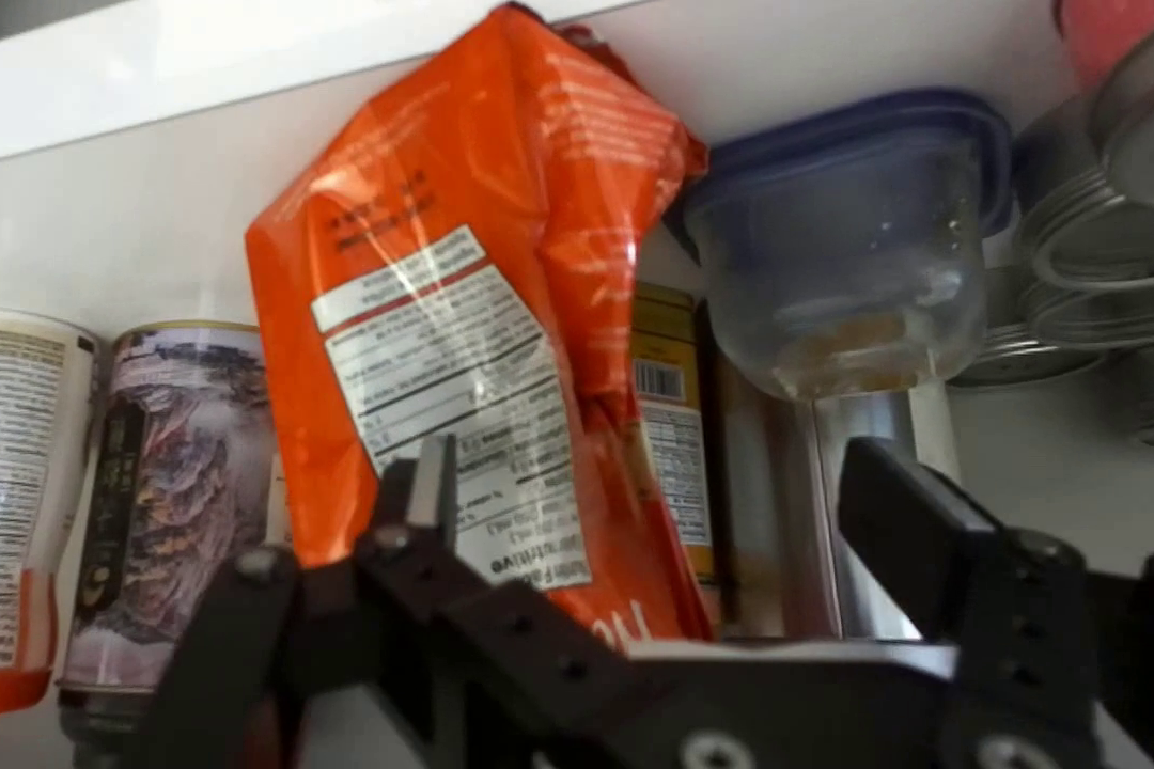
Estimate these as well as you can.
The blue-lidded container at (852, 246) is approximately 77mm in width.
